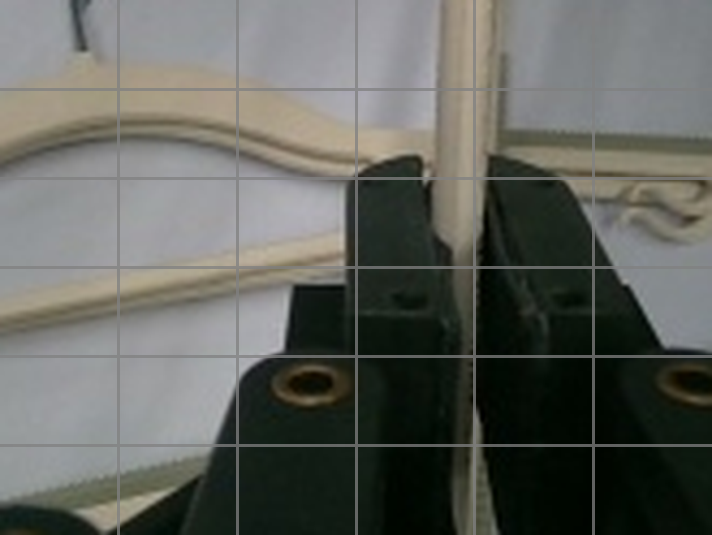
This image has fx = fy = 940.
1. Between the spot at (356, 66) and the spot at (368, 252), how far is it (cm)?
19.6cm.
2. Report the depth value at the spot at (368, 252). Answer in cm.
8.7cm.
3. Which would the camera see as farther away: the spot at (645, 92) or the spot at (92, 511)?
The spot at (645, 92).
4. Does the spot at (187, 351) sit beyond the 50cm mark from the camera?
No.
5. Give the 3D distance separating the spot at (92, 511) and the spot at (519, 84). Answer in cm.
16.8cm.
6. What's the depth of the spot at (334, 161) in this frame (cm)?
25.3cm.
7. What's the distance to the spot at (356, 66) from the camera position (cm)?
27.4cm.
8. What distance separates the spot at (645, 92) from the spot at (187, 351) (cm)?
15.8cm.
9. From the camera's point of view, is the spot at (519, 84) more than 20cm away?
Yes.
